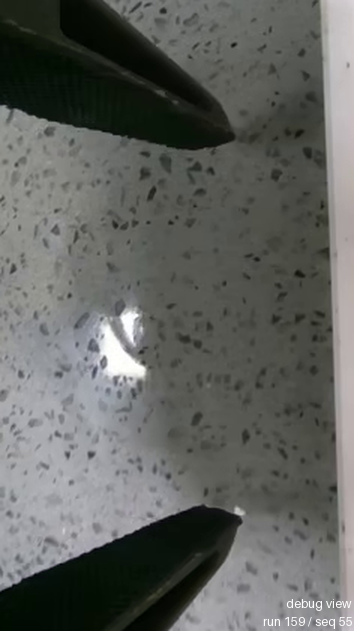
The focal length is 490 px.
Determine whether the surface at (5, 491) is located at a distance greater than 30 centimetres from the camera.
No.
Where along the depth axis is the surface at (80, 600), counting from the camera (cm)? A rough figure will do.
9 centimetres.
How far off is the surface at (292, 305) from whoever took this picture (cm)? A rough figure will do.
13 centimetres.
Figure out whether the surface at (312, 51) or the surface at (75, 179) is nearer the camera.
The surface at (312, 51).
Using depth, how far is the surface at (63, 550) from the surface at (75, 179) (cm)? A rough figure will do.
11 centimetres.
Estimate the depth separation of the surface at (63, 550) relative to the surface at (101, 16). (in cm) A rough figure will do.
8 centimetres.
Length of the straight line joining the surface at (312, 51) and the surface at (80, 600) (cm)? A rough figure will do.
13 centimetres.
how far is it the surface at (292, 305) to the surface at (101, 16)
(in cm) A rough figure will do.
8 centimetres.
